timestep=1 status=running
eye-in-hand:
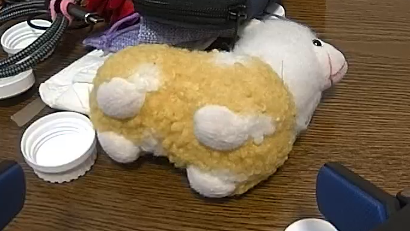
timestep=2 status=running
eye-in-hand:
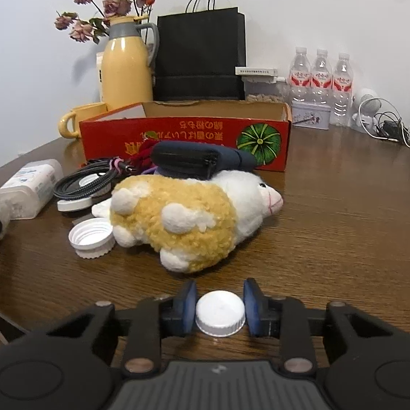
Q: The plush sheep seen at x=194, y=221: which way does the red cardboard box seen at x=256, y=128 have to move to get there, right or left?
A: Left
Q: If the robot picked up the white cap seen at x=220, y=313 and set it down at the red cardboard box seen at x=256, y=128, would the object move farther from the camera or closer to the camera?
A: Farther
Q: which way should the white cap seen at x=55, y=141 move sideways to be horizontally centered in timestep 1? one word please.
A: Right
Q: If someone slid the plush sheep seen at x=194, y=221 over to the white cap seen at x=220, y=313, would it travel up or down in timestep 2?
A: Down
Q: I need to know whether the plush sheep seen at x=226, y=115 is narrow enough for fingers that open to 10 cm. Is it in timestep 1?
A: Yes
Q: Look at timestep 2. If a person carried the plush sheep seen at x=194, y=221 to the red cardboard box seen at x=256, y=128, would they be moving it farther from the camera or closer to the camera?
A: Farther
